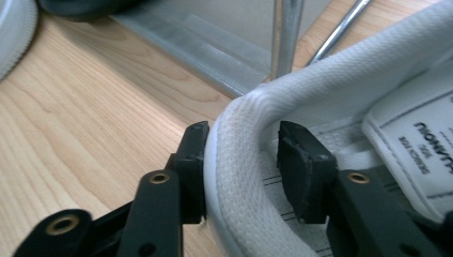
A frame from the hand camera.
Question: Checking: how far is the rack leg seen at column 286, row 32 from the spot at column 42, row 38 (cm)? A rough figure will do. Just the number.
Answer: 28

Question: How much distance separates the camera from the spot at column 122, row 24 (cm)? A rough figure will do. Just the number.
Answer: 22

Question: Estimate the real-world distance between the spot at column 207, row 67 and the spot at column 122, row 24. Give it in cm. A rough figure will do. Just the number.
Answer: 10

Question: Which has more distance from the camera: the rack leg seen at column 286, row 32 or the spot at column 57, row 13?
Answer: spot at column 57, row 13

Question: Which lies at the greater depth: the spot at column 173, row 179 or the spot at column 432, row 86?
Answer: spot at column 432, row 86

